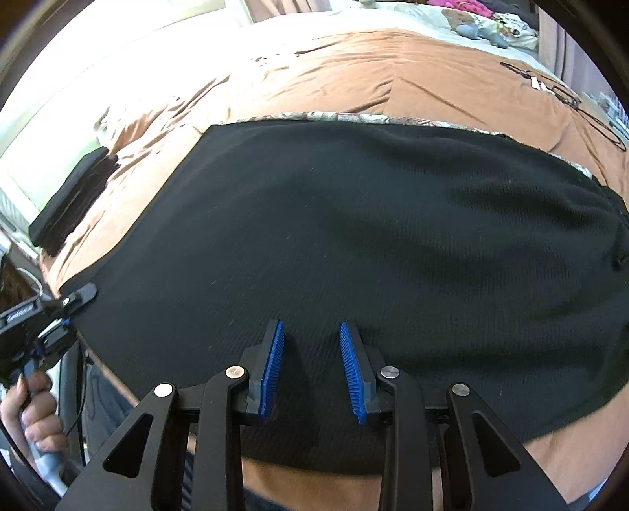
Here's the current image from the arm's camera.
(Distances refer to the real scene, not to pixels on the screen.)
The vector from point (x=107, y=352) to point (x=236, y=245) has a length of 6.5 in.
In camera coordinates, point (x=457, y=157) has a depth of 6.3 in.
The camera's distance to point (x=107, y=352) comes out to 6.4 in.
